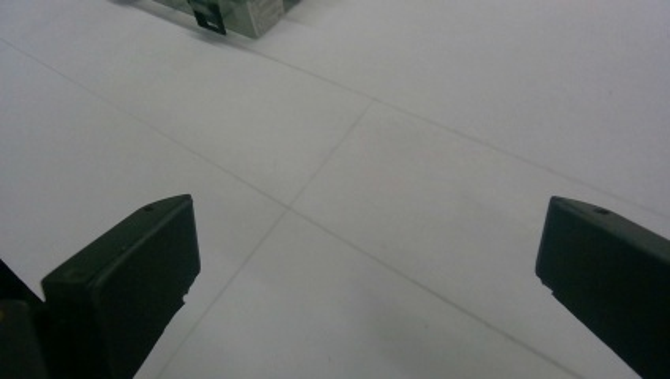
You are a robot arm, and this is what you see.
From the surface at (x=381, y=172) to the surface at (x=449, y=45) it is 11.9cm.
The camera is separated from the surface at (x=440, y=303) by 15.9cm.
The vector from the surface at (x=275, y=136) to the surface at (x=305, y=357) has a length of 12.9cm.
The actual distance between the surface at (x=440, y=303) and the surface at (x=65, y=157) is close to 24.7cm.
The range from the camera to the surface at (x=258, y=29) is 25.8cm.
